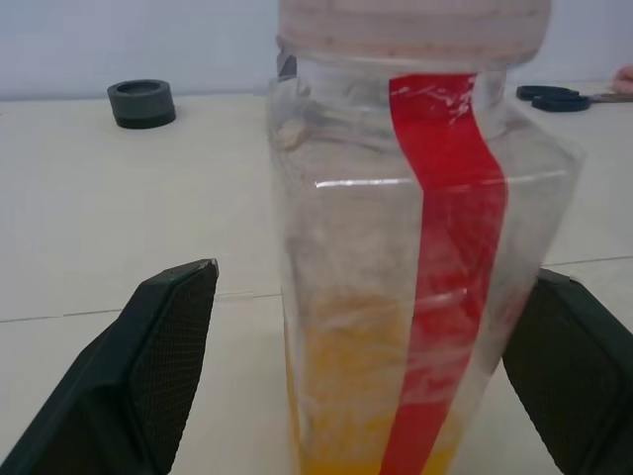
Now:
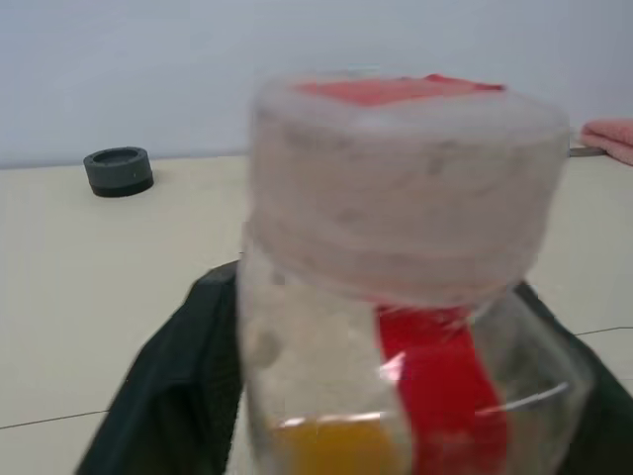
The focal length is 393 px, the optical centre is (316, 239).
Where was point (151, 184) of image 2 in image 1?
[174, 118]
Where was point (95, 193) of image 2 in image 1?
[119, 124]
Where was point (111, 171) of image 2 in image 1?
[134, 101]
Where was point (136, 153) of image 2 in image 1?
[159, 85]
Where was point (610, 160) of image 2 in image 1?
out of view
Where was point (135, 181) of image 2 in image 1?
[158, 113]
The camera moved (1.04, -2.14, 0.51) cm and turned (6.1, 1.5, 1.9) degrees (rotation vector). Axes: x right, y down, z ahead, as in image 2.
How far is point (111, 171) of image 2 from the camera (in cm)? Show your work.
Same point in image 1: (134, 101)
Lens distortion: small
Corrected for the turn = (134, 101) rotated by (-6.1, -1.5, -1.9) degrees = (123, 151)
Parallax in y = 151 - 171 = -20 px
Pixels from centre = 151 - 239 = -88 px
Depth = (focal length * move down - pixels from centre * move ahead) / parallax = (393 * (-2.14) - (-88) * 0.51) / (-20) = (-841.02 - (-44.88)) / (-20) = -796.14 / (-20) = 39.8 cm
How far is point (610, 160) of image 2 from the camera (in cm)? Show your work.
Same point in image 1: out of view, so can't triangulate
Estimated depth: about 50.6 cm
